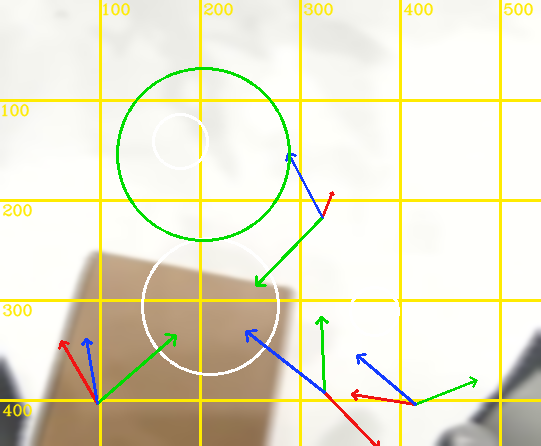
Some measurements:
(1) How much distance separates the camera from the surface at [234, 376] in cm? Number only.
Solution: 14.8
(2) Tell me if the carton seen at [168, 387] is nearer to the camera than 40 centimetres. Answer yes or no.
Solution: yes
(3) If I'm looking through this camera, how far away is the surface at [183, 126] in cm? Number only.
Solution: 28.0
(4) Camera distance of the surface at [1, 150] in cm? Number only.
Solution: 27.1
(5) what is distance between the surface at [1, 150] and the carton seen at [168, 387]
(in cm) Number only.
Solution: 20.7
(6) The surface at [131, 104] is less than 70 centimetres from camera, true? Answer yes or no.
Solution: yes
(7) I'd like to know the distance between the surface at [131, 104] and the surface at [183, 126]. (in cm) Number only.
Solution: 3.6
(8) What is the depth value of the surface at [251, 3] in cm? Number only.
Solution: 31.7
